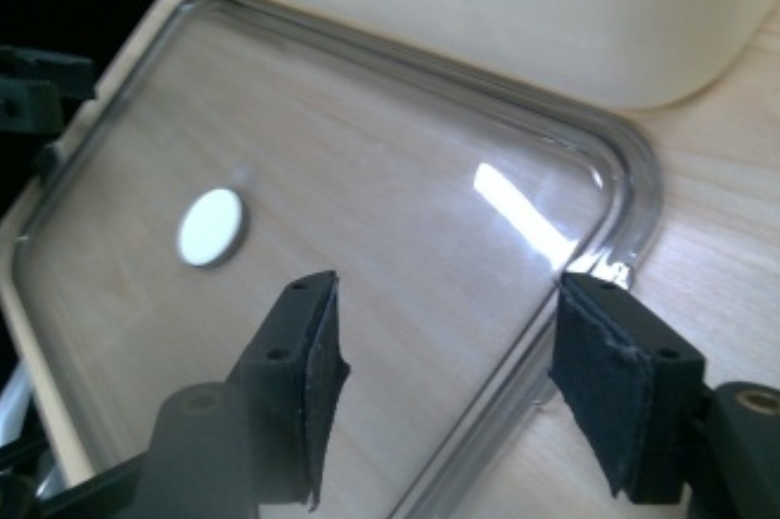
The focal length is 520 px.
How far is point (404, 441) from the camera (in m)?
0.148
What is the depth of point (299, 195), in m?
0.204
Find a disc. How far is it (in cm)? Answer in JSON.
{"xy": [212, 228], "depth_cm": 21.6}
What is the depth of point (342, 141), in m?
0.201
